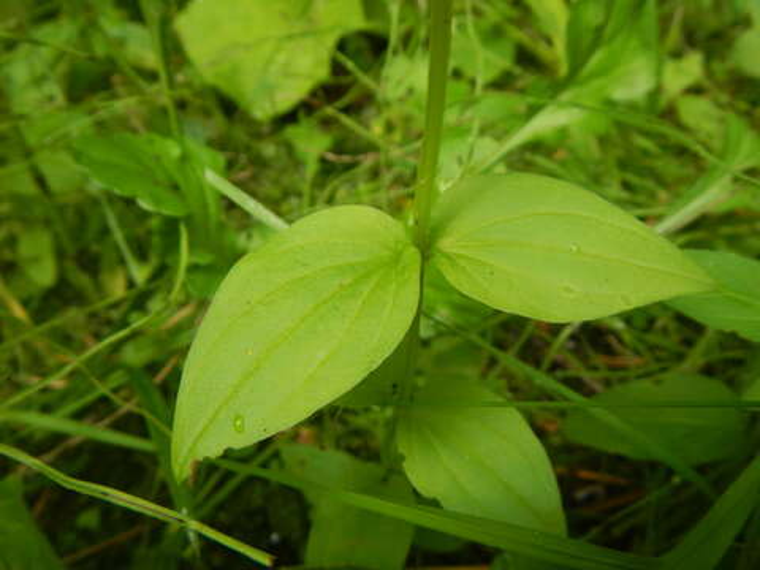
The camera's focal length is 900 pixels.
The distance from the camera to the broad green leaf located at (553, 250) is 0.143 m.
In the real world, the longest dimension of the broad green leaf located at (553, 250) is about 0.045 m.
The broad green leaf located at (553, 250) is roughly 0.022 m across.
The estimated distance from the broad green leaf located at (553, 250) to the pair of opposite leaves located at (372, 298) is 0.030 m.
